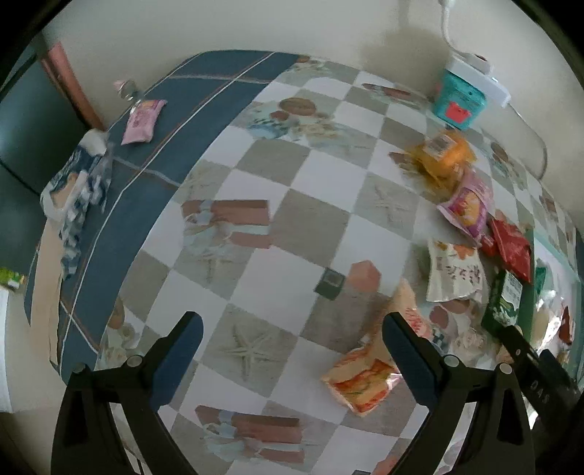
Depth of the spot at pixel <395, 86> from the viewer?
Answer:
29.2 cm.
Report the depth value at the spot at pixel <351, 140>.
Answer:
24.1 cm.
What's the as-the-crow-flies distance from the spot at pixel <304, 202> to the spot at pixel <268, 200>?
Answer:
3.5 cm.
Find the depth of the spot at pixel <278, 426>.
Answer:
14.8 cm.
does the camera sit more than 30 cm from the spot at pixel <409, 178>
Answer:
No.
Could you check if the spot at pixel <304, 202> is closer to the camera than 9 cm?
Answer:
No.
